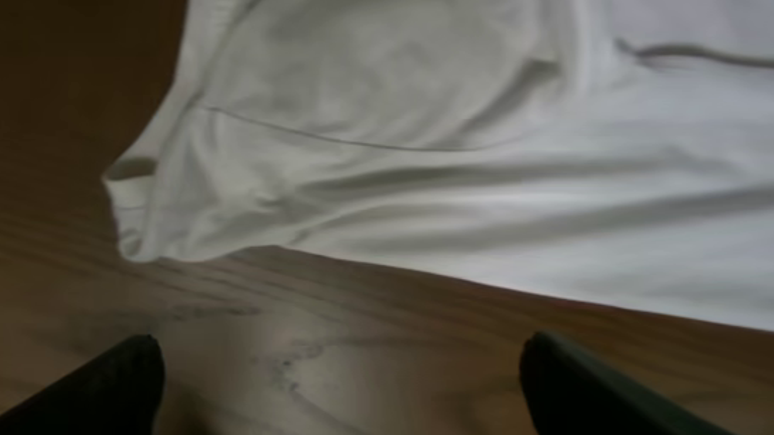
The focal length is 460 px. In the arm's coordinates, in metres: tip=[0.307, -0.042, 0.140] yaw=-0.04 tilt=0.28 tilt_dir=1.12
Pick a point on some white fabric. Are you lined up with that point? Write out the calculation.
White fabric: at (479, 112)
Going straight down, the gripper lands at: (310, 206)
Gap right in the picture ~ 0.086 m
Gap up in the picture ~ 0.047 m
Picture right, in the arm's axes = (cos(yaw), sin(yaw)) = (cos(-0.04), sin(-0.04)) = (0.999, -0.040)
Picture up, in the arm's axes = (-sin(yaw), cos(yaw)) = (0.040, 0.999)
Move = gap right * picture right + gap up * picture up = 0.086 * (0.999, -0.040) + 0.047 * (0.040, 0.999) = (0.088, 0.044) m
Target = tip + move = (0.307, -0.042) + (0.088, 0.044) = (0.395, 0.002) m
Length of the move = sqrt(0.088**2 + 0.044**2) = 0.098 m
Lined up (within 0.02 m)? 0.098 >= 0.02, so no
